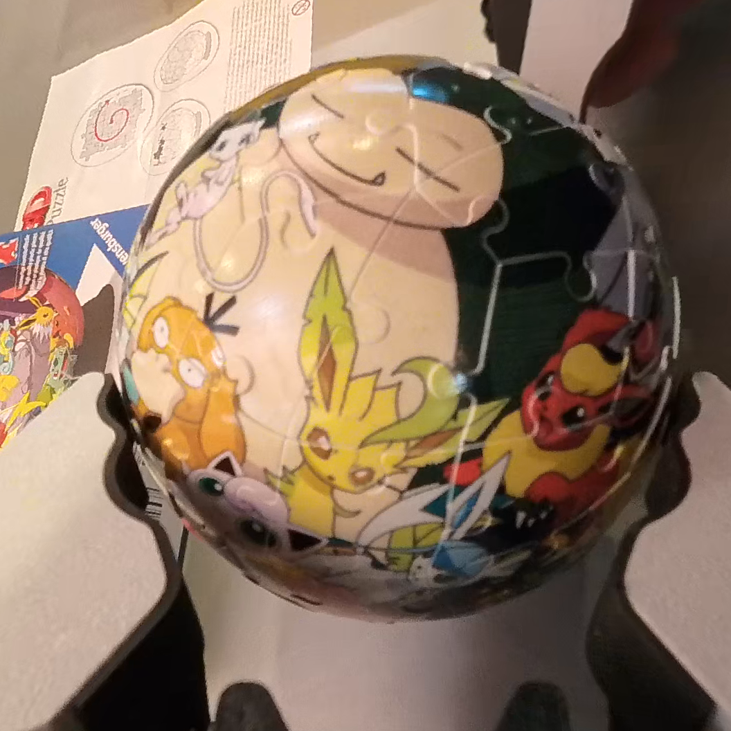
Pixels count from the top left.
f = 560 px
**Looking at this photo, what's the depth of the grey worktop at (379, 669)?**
18.1 cm

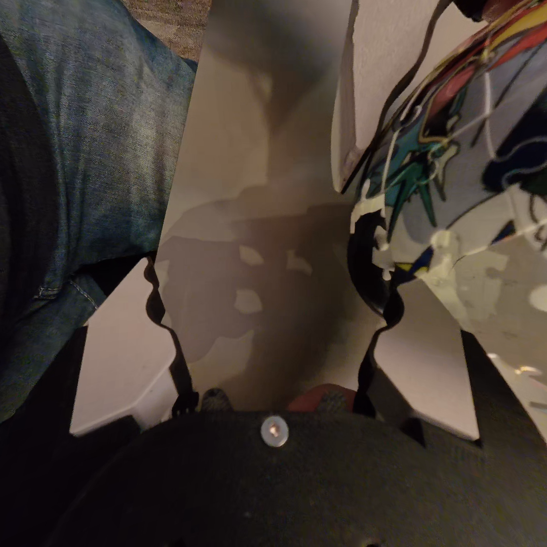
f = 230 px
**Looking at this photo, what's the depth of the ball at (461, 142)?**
5.2 cm

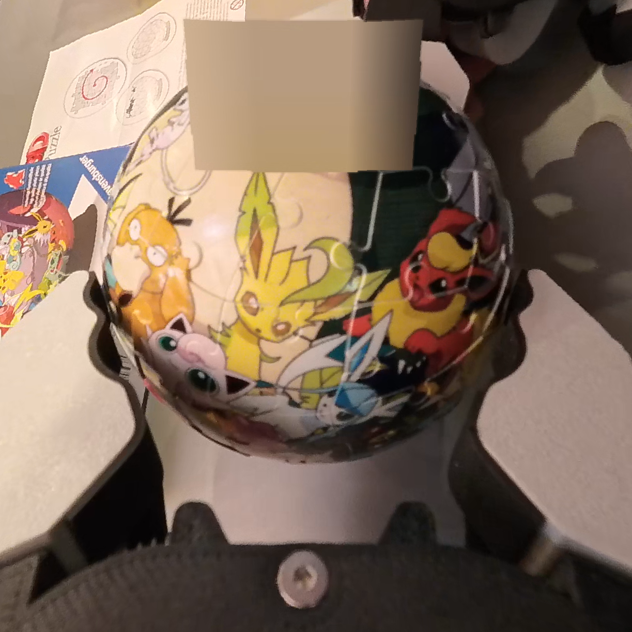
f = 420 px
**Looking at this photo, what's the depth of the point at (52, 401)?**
7.6 cm

